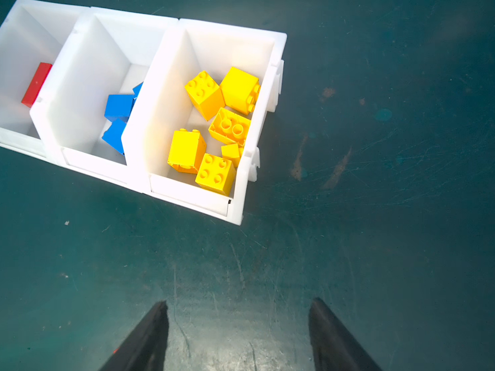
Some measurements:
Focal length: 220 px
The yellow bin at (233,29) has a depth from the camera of 24 centimetres.
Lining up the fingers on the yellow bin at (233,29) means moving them 0 centimetres right and 13 centimetres up.
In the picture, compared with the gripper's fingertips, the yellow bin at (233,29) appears higher.
